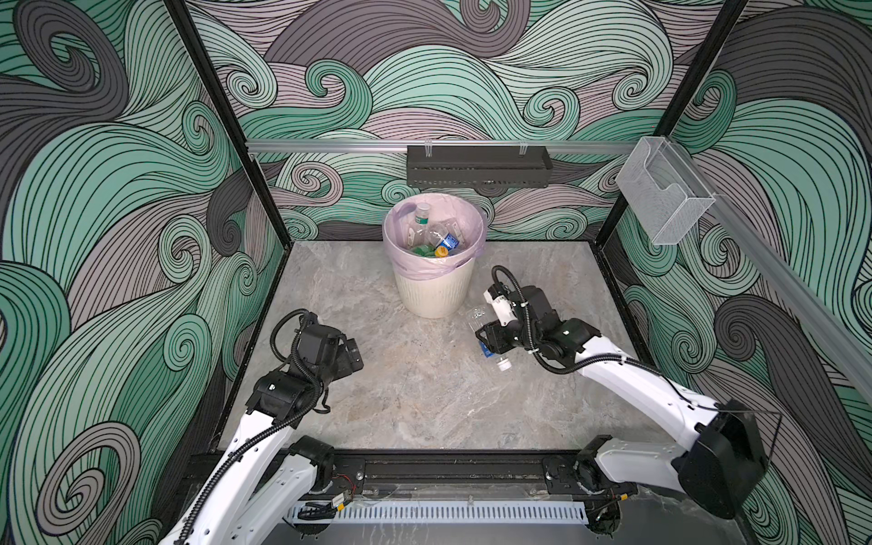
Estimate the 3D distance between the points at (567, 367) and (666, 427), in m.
0.155
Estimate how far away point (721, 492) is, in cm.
40.1
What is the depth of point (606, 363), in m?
0.512
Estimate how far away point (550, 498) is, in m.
0.721
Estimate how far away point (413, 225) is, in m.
0.984
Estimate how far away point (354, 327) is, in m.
1.008
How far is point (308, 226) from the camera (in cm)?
122.6
